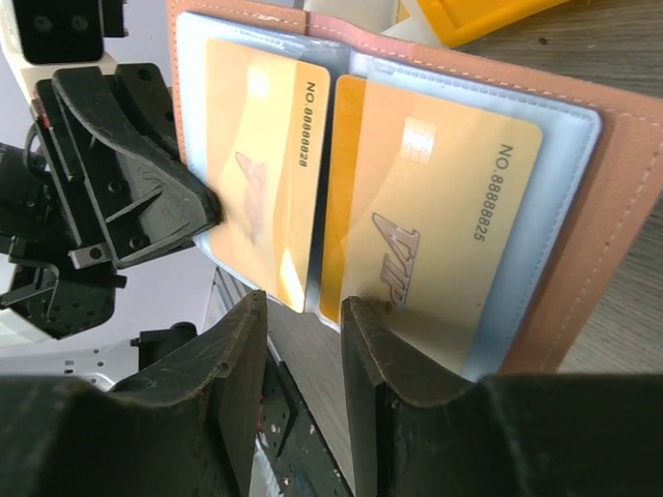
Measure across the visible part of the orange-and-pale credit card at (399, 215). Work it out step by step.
Actual size ≈ 5.2 cm
Opposite edges: (328, 192), (502, 250)
Size in the image = sqrt((502 - 328)^2 + (250 - 192)^2) = 183 px
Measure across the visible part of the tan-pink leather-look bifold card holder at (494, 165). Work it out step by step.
Actual size ≈ 7.2 cm
Opposite edges: (373, 300), (436, 48)
Size in the image = sqrt((436 - 373)^2 + (300 - 48)^2) = 260 px
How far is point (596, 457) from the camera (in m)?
0.031
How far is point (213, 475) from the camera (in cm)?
6.8
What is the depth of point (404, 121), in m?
0.112
